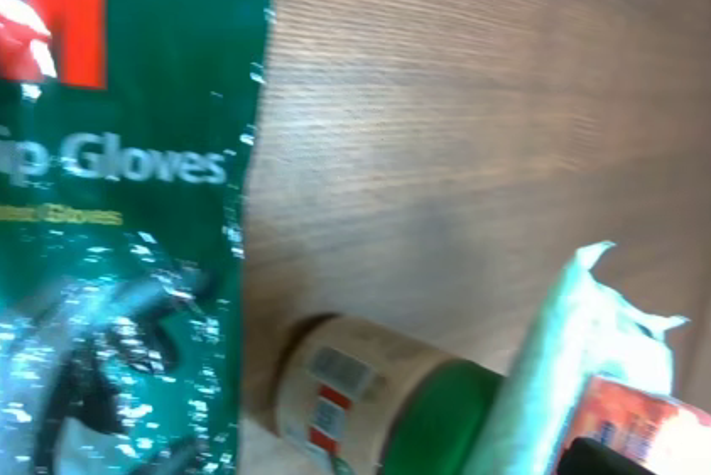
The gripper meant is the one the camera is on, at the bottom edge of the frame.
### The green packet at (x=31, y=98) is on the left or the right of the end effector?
Left!

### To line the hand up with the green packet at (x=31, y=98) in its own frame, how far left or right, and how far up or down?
Move 2.0 inches left and 2.2 inches up.

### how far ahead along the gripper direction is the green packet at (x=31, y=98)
1.9 inches in the pointing direction.

